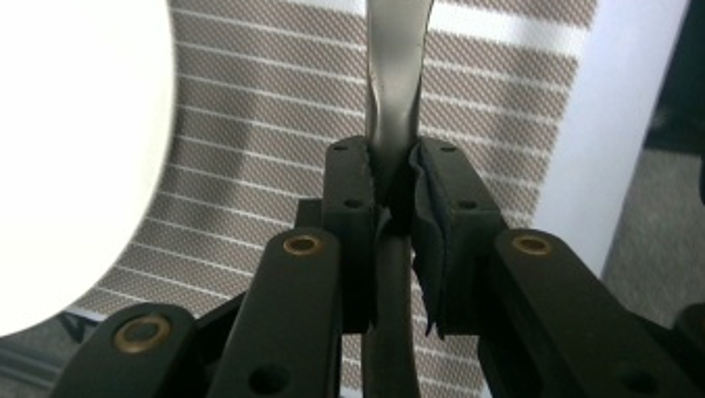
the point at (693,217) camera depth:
74.0 cm.
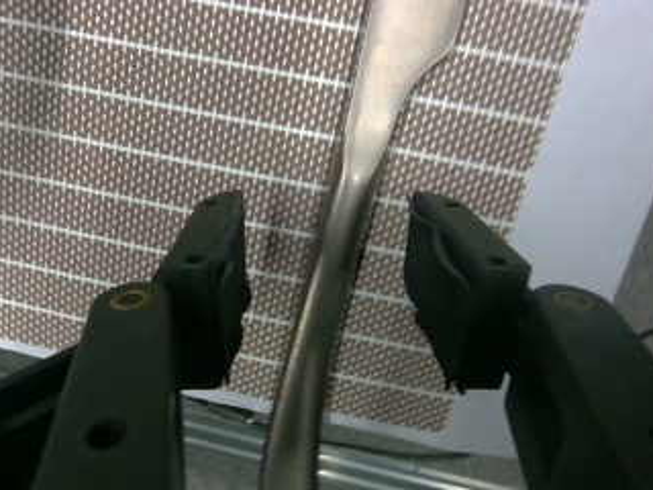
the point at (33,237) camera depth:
11.9 cm.
